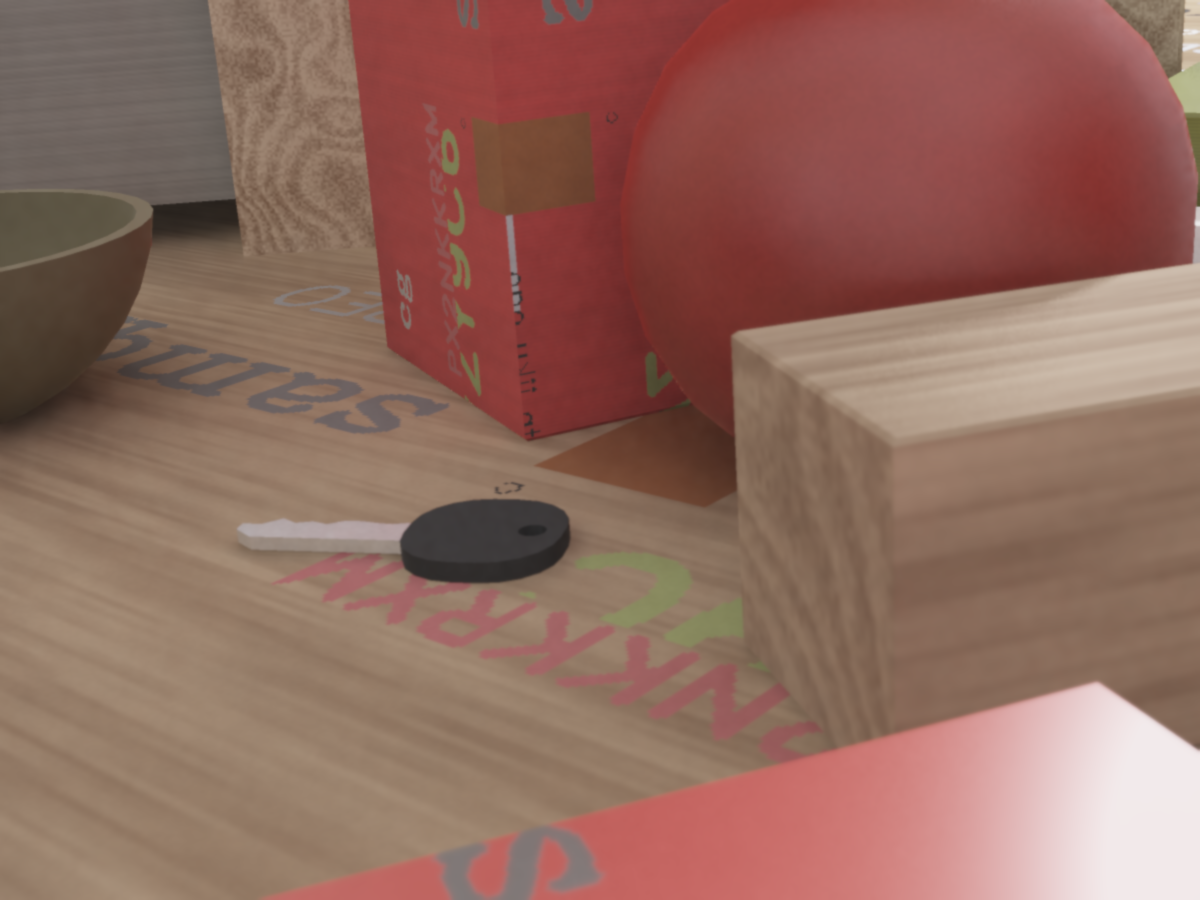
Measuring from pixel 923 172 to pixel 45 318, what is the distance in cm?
15.3

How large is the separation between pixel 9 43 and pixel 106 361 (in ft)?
0.411

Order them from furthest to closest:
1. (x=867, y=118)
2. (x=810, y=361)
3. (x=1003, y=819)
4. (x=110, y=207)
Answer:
(x=110, y=207), (x=867, y=118), (x=810, y=361), (x=1003, y=819)

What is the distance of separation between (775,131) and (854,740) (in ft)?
0.260

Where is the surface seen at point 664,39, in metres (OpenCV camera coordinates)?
(0.010, -0.064, 0.263)

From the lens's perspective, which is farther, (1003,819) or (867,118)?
(867,118)

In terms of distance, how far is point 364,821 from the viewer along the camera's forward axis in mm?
168

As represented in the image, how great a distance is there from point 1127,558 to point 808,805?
5.9 cm

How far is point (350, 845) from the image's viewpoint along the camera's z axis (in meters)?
0.164

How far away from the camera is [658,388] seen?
281mm

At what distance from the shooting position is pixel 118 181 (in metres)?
0.430

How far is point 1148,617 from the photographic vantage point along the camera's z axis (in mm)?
164

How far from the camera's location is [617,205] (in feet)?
0.878

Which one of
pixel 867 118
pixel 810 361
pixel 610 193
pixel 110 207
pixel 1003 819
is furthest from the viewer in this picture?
pixel 110 207

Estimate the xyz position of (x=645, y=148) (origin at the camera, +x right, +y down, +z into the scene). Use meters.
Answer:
(0.006, -0.041, 0.228)

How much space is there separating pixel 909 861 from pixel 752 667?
0.085 m

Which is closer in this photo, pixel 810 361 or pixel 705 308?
pixel 810 361

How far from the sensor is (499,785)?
173 millimetres

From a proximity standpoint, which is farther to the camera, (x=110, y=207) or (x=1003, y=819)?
(x=110, y=207)

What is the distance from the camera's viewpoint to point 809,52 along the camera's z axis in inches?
8.26

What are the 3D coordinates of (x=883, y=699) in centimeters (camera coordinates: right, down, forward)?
(2.7, 2.4, 16.1)

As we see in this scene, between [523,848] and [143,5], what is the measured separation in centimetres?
34.9

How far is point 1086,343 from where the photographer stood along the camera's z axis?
173mm
